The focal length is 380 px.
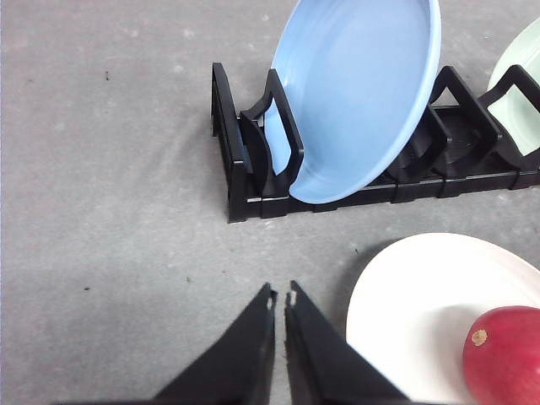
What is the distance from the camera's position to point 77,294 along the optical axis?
280 millimetres

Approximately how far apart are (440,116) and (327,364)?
430 mm

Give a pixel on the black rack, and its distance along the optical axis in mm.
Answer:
[254, 180], 345 mm

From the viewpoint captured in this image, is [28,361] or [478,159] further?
[478,159]

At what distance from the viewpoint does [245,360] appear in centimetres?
8.0

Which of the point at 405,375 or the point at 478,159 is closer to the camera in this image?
the point at 405,375

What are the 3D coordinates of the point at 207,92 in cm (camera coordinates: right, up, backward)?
(-8.3, 12.3, -43.1)

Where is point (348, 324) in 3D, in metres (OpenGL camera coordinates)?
(0.048, -0.087, -0.272)

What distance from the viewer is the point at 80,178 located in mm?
339

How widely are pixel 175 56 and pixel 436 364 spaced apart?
1.370 ft

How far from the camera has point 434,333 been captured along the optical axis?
305 mm

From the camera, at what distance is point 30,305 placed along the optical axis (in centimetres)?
27.2

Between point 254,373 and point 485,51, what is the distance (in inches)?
25.13

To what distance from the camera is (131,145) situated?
1.213 feet

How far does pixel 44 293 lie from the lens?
27.8cm

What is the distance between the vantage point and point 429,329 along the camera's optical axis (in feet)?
1.003

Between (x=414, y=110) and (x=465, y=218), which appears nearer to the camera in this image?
(x=414, y=110)

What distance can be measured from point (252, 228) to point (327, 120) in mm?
117
